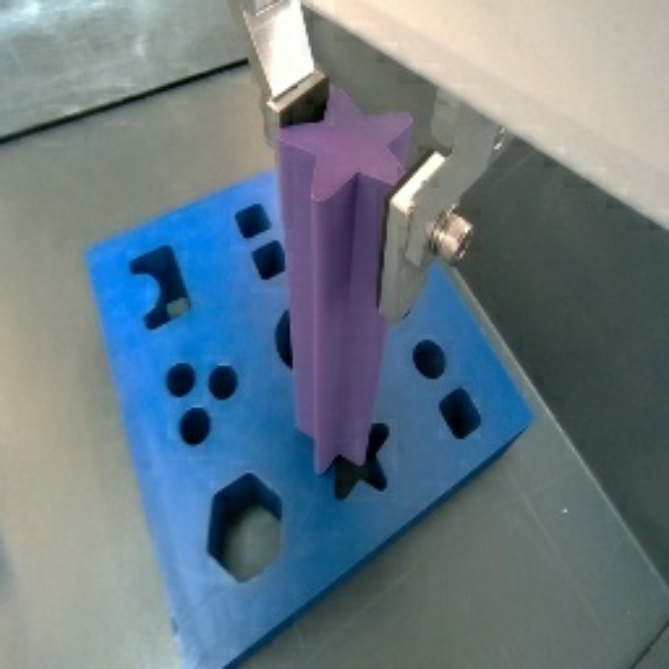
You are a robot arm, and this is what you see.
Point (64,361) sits 0.308 m from the camera.
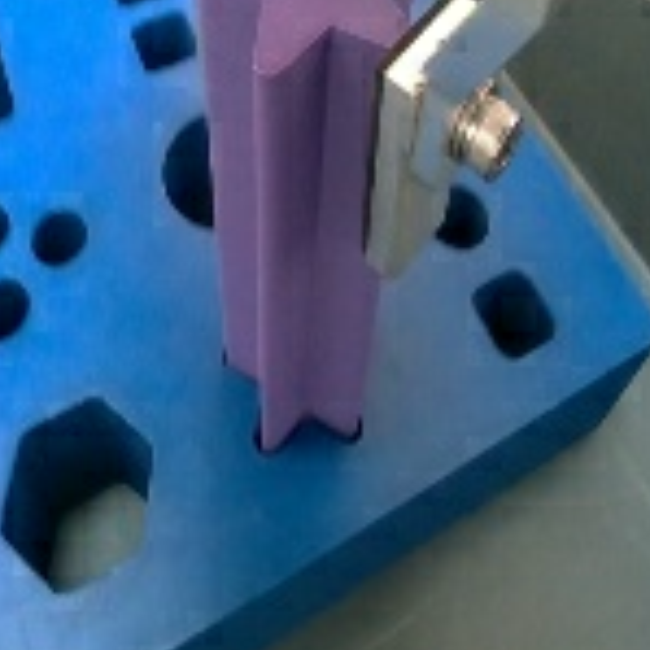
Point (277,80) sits 0.114 m from the camera.
